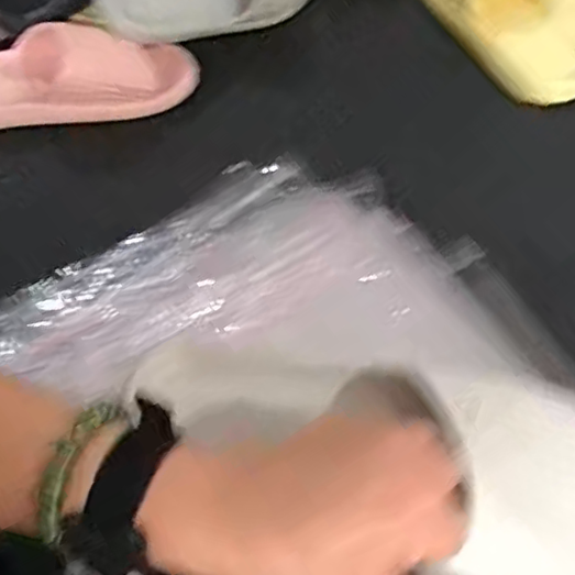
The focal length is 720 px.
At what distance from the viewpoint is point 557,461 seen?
0.348 m

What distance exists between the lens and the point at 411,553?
281 millimetres

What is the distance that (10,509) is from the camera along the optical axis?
0.326 meters

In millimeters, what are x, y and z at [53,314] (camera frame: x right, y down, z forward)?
(-169, 20, 507)

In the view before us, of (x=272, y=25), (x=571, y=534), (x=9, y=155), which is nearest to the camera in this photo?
(x=571, y=534)

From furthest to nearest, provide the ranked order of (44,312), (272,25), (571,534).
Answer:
(272,25)
(44,312)
(571,534)

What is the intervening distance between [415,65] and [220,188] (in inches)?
11.90

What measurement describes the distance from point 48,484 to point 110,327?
237mm

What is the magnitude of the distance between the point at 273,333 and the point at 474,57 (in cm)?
44.5

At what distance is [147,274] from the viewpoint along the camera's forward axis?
539mm

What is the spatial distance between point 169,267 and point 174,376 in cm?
19.2

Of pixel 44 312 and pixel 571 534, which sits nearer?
pixel 571 534

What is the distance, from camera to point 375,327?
1.700 feet

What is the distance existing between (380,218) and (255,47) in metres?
0.250

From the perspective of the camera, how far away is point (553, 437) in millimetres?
355

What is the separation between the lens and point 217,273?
1.780ft

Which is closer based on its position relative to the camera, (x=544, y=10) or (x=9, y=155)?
(x=9, y=155)

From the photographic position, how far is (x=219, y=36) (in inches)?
27.10

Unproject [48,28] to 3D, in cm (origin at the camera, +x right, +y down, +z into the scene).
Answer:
(-21.4, -23.4, 63.7)

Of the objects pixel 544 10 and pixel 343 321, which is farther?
pixel 544 10

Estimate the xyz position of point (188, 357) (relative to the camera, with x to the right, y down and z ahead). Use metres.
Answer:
(-0.052, 0.037, 0.373)

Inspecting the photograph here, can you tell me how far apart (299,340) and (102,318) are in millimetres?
142

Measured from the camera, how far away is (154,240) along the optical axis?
556 mm
